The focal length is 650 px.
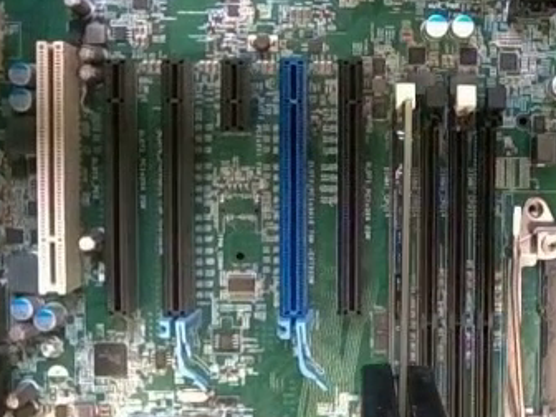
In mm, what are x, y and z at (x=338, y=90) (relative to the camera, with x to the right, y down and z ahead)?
(21, -41, 225)

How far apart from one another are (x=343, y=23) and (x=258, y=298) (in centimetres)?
10.4

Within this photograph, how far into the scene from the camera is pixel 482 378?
233 millimetres

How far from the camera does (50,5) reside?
0.787 ft

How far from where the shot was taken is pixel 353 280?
0.761ft

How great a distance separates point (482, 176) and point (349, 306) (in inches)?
2.61

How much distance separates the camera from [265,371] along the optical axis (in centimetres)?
24.2

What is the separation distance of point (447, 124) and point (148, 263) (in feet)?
0.391

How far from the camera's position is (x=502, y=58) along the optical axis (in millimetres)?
227

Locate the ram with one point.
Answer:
(402,249)

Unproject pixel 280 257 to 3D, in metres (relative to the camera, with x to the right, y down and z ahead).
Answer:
(0.001, 0.017, 0.230)

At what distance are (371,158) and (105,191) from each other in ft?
0.311

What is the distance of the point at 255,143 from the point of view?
238mm

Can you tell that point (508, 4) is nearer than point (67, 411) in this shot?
Yes

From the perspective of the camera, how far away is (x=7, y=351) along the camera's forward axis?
0.797 feet

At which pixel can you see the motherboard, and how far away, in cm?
(252,214), 23.9 cm

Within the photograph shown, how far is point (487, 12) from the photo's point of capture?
0.746 ft
